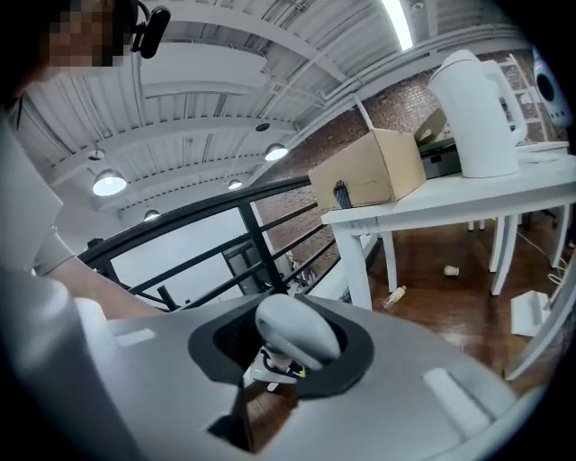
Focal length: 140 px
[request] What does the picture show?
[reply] A wide-angle view of a large room with a white beamed ceiling, a black railing, a brick wall, and a white table holding a cardboard box and a white kettle, with a grey and black gripper in the foreground.
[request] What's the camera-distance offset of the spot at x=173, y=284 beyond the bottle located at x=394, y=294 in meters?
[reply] 3.20 m.
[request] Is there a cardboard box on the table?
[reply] Yes, there is.
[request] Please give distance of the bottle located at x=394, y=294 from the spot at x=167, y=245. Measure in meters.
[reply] 6.08 m.
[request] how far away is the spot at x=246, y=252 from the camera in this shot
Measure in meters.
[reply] 6.20 m.
